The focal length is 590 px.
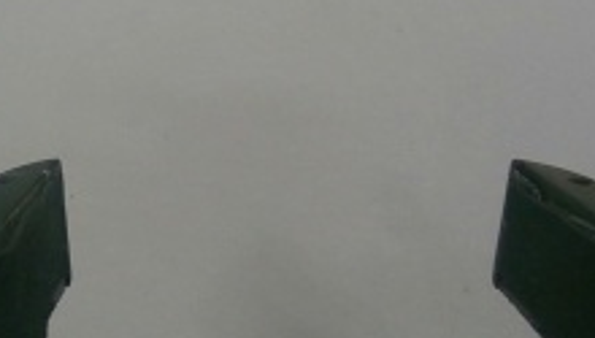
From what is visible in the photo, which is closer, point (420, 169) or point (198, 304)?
point (198, 304)

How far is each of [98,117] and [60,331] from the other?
0.067 metres

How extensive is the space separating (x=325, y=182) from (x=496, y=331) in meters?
0.057

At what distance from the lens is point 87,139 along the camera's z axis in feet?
0.551

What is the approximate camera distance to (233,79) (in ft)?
0.614

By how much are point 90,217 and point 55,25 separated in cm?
8.1

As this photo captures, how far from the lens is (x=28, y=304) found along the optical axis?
7.7 cm

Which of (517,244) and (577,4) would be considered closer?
(517,244)

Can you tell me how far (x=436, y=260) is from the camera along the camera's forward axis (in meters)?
0.156

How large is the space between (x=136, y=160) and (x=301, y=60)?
0.213 feet

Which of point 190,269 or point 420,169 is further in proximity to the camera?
point 420,169

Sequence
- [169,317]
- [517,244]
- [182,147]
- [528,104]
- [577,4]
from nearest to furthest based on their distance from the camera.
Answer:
[517,244]
[169,317]
[182,147]
[528,104]
[577,4]

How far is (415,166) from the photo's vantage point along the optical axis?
0.173m

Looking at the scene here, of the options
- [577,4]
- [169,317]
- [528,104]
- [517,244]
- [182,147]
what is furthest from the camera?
[577,4]

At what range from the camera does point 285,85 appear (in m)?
0.188

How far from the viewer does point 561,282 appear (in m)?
0.083

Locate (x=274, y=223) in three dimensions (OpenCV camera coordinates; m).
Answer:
(-0.007, 0.014, 0.158)

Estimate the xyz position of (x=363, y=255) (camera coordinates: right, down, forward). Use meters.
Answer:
(0.017, 0.022, 0.155)

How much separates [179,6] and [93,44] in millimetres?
35

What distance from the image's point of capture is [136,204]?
15.7 centimetres

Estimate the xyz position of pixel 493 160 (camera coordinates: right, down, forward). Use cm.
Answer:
(5.6, -0.2, 17.7)

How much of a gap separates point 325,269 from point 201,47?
8.8 cm

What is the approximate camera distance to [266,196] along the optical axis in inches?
6.41
